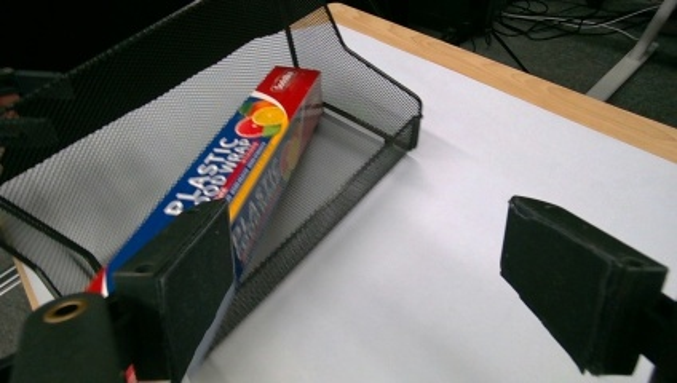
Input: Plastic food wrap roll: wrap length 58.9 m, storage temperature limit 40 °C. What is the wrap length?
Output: 58.9 m
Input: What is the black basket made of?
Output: Metal mesh
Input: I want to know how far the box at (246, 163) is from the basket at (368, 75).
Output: About 6.1 in
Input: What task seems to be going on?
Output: Moving the plastic wrap box into or out of the basket
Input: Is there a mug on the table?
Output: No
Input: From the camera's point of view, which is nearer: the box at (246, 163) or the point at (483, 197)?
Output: The box at (246, 163)
